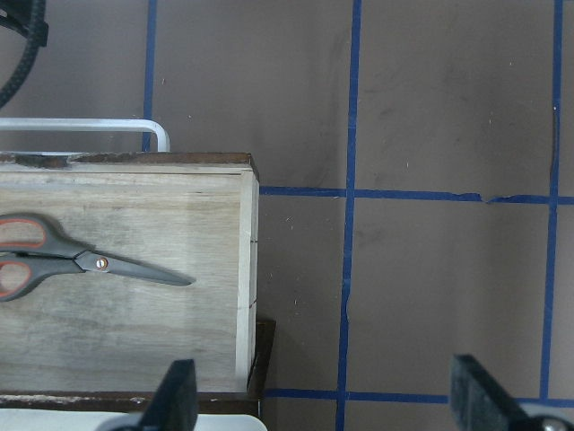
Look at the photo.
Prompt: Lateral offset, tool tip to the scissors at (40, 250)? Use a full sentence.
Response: Seen from the wrist camera, the scissors at (40, 250) is offset from the fingertips by 228 millimetres left.

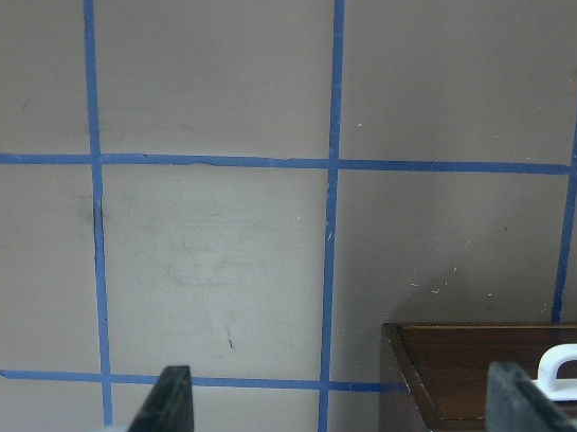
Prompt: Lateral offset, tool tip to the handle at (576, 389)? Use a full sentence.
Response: Seen from the wrist camera, the handle at (576, 389) is offset from the fingertips by 181 millimetres right.

